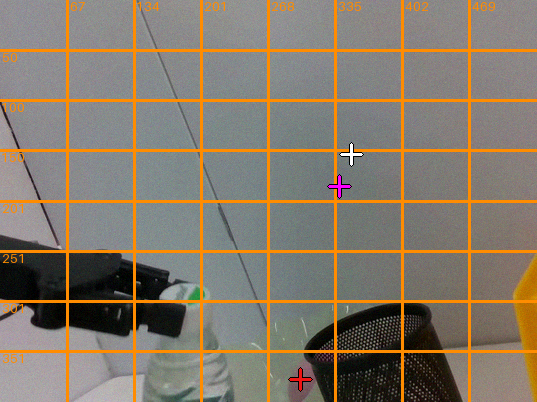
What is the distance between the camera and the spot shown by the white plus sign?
Somewhere near 505 mm.
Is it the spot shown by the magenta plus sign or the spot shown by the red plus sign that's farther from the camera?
The spot shown by the magenta plus sign is deeper.
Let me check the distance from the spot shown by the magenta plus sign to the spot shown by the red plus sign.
Close to 193 mm.
